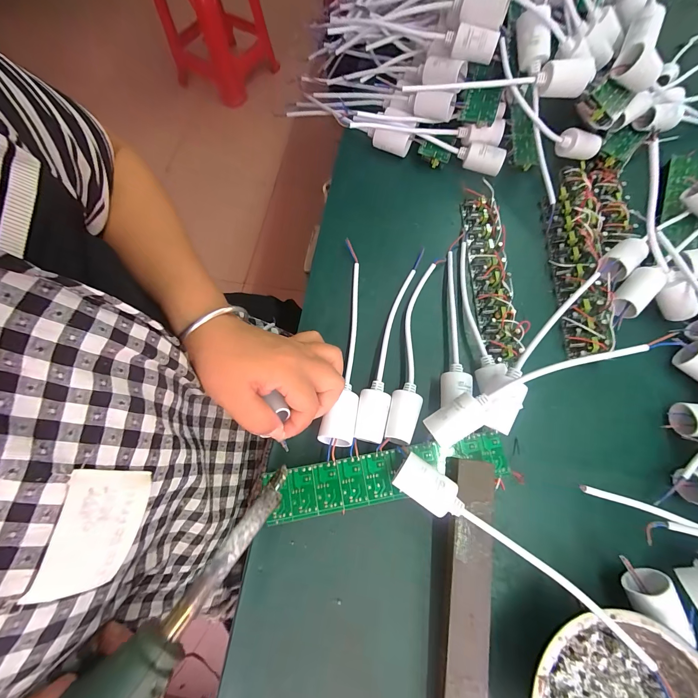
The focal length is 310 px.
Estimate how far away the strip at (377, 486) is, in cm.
25.6
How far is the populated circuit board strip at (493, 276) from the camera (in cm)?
32.5
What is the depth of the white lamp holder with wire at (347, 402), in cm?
30.2
